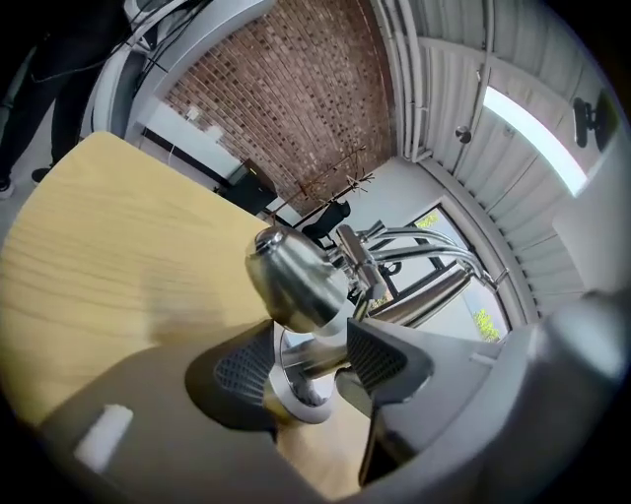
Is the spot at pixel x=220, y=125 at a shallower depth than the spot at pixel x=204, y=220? Nope
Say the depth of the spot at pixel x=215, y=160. The spot at pixel x=215, y=160 sits about 4.5 ft away.
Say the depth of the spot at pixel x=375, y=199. Close to 7.9 ft.
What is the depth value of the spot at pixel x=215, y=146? 4.0 ft from the camera.
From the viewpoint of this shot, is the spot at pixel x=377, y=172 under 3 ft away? Nope
